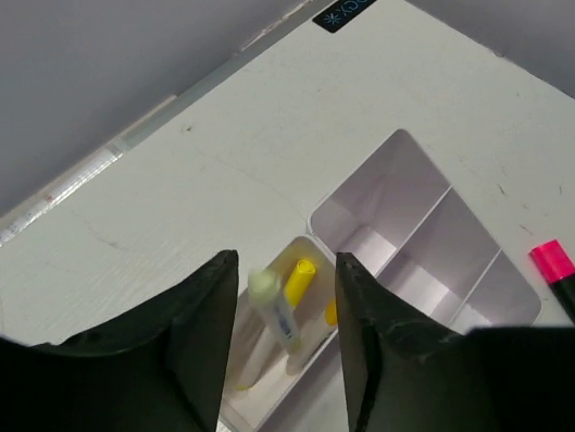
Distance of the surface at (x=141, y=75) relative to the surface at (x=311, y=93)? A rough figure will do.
17 centimeters
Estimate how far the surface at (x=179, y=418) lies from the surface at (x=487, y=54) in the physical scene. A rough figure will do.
Best guess: 53 centimeters.
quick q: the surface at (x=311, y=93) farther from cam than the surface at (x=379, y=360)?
yep
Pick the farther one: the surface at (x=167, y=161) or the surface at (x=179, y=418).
The surface at (x=167, y=161) is deeper.
